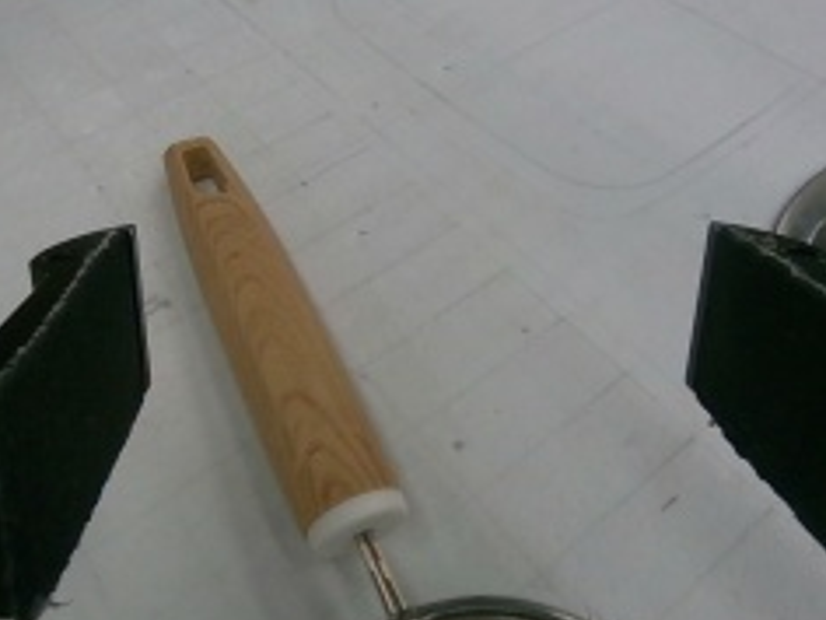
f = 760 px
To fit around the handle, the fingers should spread 20 millimeters.
